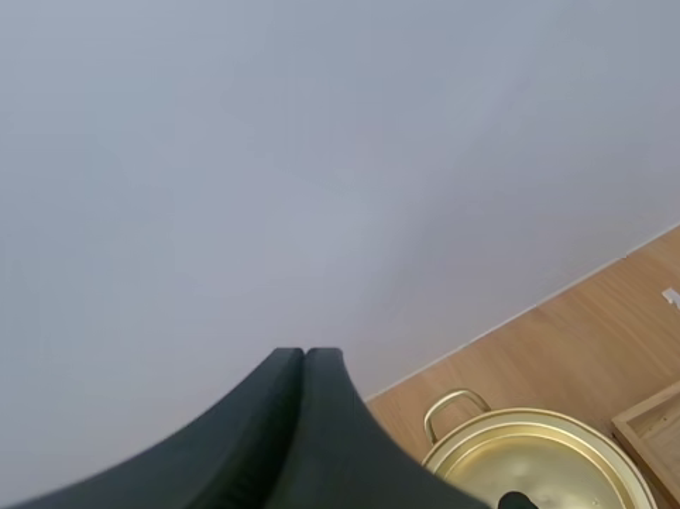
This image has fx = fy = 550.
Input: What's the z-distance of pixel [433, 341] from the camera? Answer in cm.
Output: ~54.9 centimetres
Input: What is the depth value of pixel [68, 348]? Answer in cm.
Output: ~42.5 centimetres
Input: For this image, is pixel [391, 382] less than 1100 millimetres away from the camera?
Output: yes
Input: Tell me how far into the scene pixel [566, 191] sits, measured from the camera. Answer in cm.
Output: ~48.2 centimetres
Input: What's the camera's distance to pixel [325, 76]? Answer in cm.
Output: ~35.9 centimetres
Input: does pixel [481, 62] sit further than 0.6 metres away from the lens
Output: no
